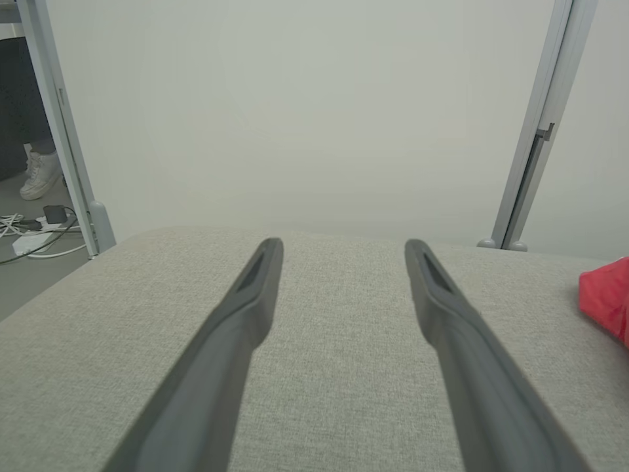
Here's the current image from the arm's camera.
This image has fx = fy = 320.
> Depth estimate for the point at [241, 322], please. (in meters)
0.077 m
> In three-dimensional space, how far apart are the point at [578, 343] and the point at [373, 81] in meters?
0.542 m
> Who is nearer to the camera, the point at [373, 81] or the point at [572, 414]?
the point at [572, 414]
> Find the distance between the point at [408, 406] and the camera. (in meters)
0.218 m
> In terms of distance from the camera, does the point at [75, 432] exceed the point at [251, 334]? Yes or no?
yes
